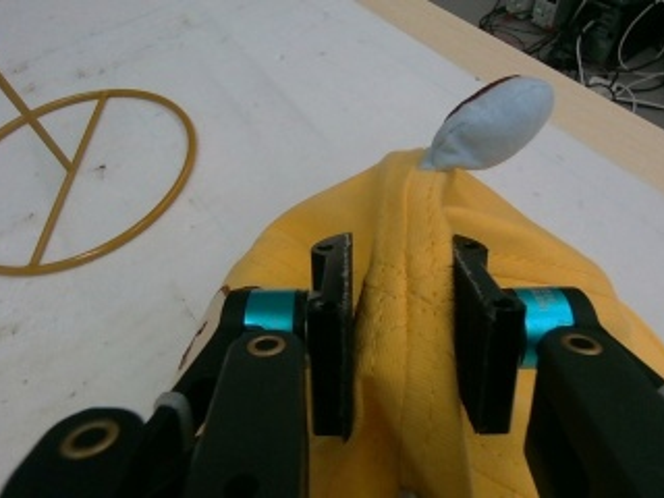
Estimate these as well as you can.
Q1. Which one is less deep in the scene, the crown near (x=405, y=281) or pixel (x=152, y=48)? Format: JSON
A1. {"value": "crown near (x=405, y=281)"}

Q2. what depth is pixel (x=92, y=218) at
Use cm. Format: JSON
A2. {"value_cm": 27.2}

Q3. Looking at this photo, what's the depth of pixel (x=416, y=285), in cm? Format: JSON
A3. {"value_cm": 9.2}

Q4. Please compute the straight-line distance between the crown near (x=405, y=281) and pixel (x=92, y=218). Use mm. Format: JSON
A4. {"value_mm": 239}

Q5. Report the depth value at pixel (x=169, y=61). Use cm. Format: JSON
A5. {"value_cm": 36.3}

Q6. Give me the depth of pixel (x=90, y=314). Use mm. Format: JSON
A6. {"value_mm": 234}

